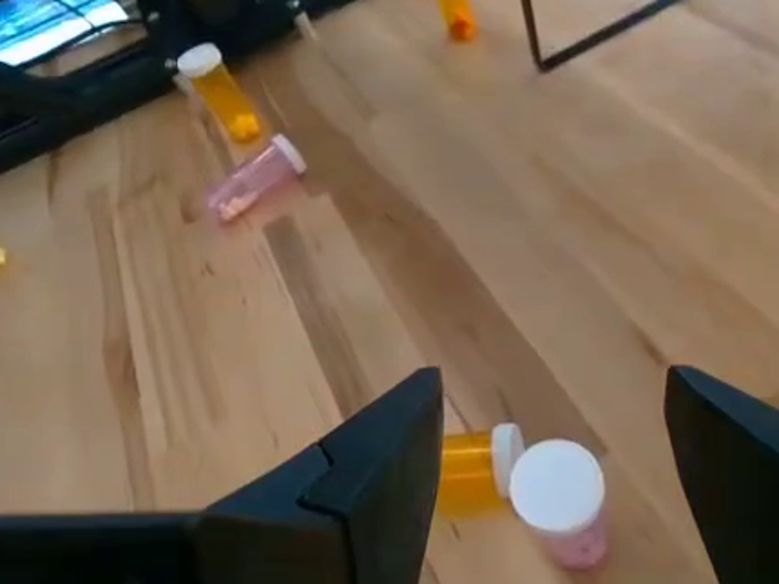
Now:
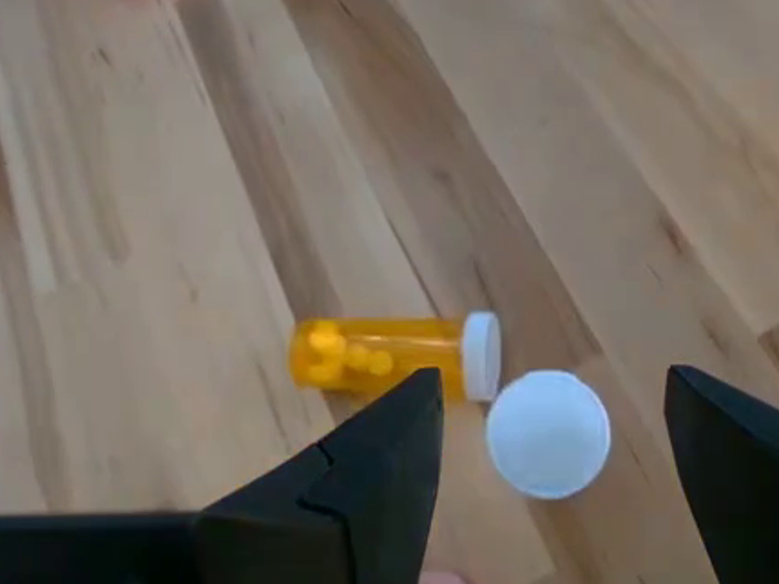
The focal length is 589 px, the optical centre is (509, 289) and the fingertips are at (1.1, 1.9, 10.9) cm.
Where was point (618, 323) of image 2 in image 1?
[617, 421]
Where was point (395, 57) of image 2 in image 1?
[427, 246]
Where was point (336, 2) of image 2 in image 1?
[381, 214]
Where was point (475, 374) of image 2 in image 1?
[503, 474]
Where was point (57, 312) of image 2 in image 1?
[166, 468]
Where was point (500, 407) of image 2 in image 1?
[517, 477]
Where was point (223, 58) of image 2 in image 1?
[298, 262]
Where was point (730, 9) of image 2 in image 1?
[677, 184]
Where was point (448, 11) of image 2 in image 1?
[465, 210]
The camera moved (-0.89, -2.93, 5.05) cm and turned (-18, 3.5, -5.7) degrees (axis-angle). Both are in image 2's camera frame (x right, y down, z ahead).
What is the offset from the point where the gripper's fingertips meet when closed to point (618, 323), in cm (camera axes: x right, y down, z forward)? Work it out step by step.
In image 1: (617, 421)
Lens distortion: small
Corrected for the turn = (617, 421) rotated by (18, -3.5, 5.7) degrees = (574, 242)
Shift in y = 242 - 323 = -81 px
Pixels from centre = 242 - 289 = -47 px
Depth = (focal length * move down - pixels from centre * move ahead) / shift = (589 * (-2.93) - (-47) * 5.05) / (-81) = (-1725.77 - (-237.35)) / (-81) = -1488.42 / (-81) = 18.4 cm
Right of the camera = (x - centre x) * depth / focal length = (618 - 509) * 18.4 / 589 = 3.4 cm
Down from the camera = (y - centre y) * depth / focal length = (323 - 289) * 18.4 / 589 = 1.1 cm
From the fingertips = (right, down, depth) - fingertips = (3.4, 1.1, 18.4) - (1.1, 1.9, 10.9) = (2.3, -0.8, 7.5) cm
Is that point where the fingertips would close? no
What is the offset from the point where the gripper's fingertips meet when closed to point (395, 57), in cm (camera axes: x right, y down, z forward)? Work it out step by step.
In image 1: (427, 246)
Lens distortion: small
Corrected for the turn = (427, 246) rotated by (18, -3.5, 5.7) degrees = (397, 37)
Shift in y = 37 - 57 = -20 px
Pixels from centre = 37 - 289 = -252 px
Depth = (focal length * move down - pixels from centre * move ahead) / shift = (589 * (-2.93) - (-252) * 5.05) / (-20) = (-1725.77 - (-1272.6)) / (-20) = -453.17 / (-20) = 22.7 cm
Right of the camera = (x - centre x) * depth / focal length = (395 - 509) * 22.7 / 589 = -4.4 cm
Down from the camera = (y - centre y) * depth / focal length = (57 - 289) * 22.7 / 589 = -8.9 cm
From the fingertips = (right, down, depth) - fingertips = (-4.4, -8.9, 22.7) - (1.1, 1.9, 10.9) = (-5.5, -10.8, 11.8) cm
Is that point where the fingertips would close? no
